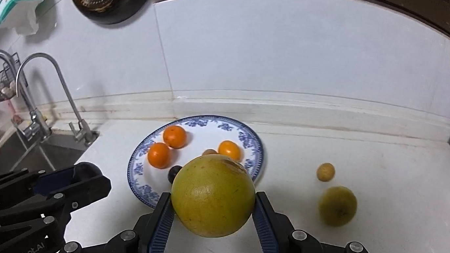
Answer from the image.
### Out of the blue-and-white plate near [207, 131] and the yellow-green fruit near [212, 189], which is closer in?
yellow-green fruit

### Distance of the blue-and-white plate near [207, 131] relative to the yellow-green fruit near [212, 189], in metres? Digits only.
0.276

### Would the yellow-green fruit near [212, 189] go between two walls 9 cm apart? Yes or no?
yes

